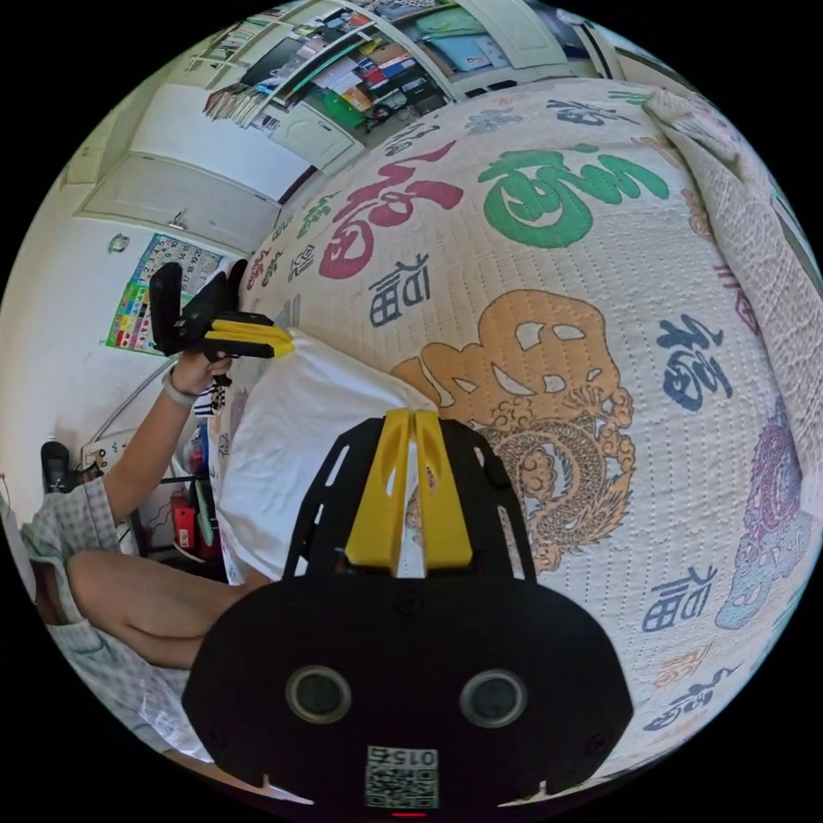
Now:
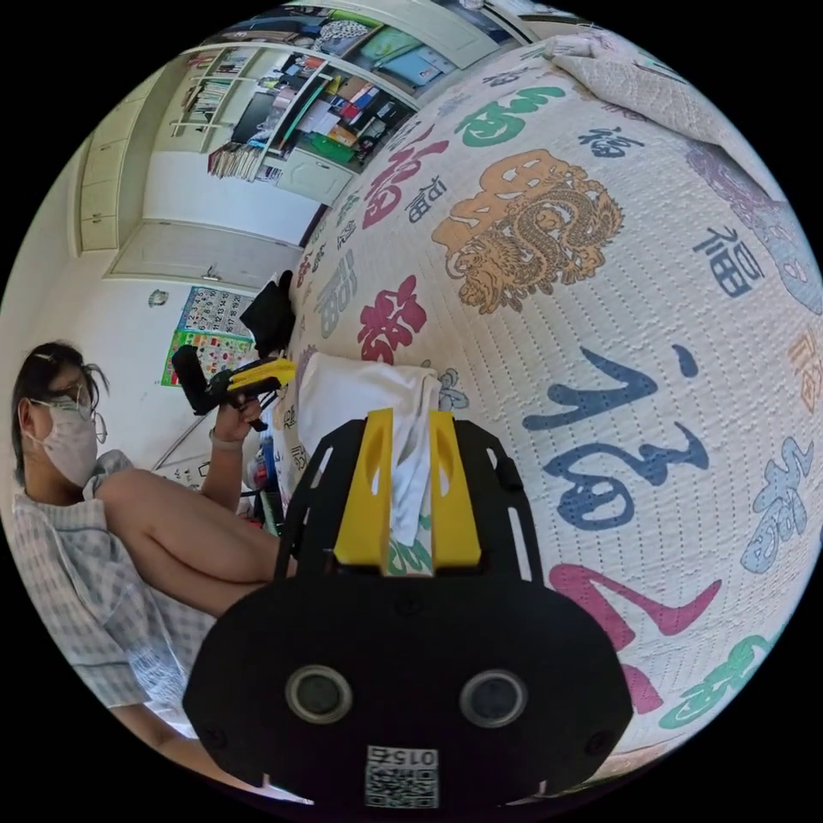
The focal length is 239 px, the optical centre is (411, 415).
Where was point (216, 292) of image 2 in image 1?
[178, 243]
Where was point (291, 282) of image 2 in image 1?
[244, 275]
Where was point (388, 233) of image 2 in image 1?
[342, 313]
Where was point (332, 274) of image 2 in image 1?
[276, 314]
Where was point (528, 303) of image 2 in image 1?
hidden
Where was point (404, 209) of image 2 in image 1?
[369, 285]
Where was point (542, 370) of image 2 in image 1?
hidden
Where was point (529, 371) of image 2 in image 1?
hidden
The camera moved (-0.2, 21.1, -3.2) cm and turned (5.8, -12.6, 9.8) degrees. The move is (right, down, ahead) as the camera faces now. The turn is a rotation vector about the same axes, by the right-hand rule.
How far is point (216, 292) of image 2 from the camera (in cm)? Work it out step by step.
Match in image 1: (178, 243)
Lens distortion: too large to triangulate
Estimated depth ≈ 173.9 cm
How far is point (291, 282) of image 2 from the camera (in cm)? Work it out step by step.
Match in image 1: (244, 275)
Lens distortion: too large to triangulate
Estimated depth ≈ 78.2 cm
